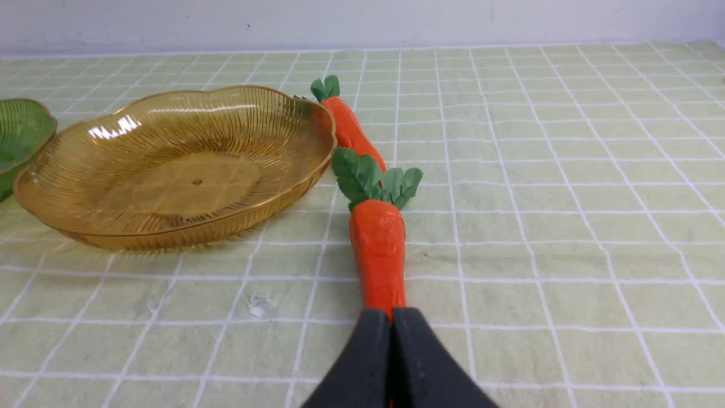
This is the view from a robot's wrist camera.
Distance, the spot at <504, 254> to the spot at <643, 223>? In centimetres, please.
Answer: It comes to 11.3 centimetres.
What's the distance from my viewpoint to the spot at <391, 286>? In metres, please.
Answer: Around 0.301 metres.
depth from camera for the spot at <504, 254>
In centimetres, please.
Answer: The depth is 35.9 centimetres.
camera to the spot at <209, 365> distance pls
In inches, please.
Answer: 11.5 inches.
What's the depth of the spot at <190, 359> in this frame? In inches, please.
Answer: 11.7 inches or so.
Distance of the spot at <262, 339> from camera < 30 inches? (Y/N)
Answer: Y
